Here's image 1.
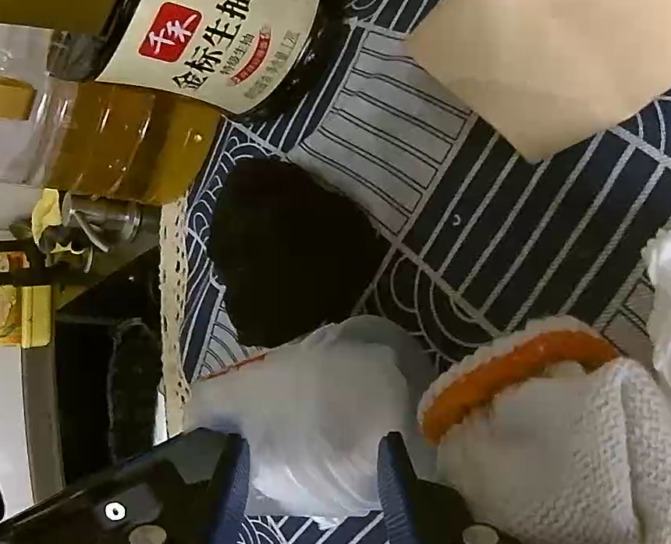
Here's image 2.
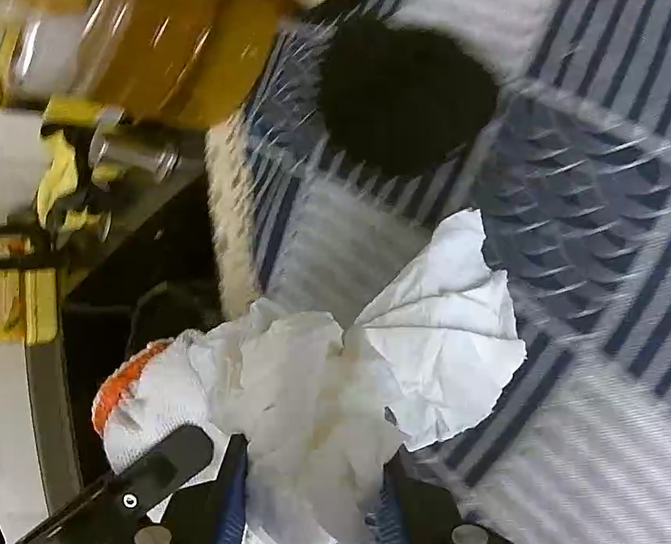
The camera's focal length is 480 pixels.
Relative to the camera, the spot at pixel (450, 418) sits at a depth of 12.9cm.
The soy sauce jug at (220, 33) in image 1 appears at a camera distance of 17.3cm.
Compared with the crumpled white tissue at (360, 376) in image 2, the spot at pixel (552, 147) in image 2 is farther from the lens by 3.0cm.
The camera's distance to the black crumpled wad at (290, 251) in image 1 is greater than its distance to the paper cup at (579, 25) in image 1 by 7.4cm.
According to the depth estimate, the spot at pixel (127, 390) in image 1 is 56.2cm from the camera.
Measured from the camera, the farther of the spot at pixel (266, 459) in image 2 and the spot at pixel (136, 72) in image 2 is the spot at pixel (136, 72) in image 2.
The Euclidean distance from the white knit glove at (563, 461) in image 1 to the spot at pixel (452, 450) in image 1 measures 3.1cm.
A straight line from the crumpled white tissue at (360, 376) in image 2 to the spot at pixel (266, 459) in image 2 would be 3.3cm long.
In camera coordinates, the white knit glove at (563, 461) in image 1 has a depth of 7.8cm.
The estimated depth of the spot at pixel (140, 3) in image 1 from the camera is 14.6cm.
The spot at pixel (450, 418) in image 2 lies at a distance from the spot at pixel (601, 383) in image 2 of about 5.9cm.
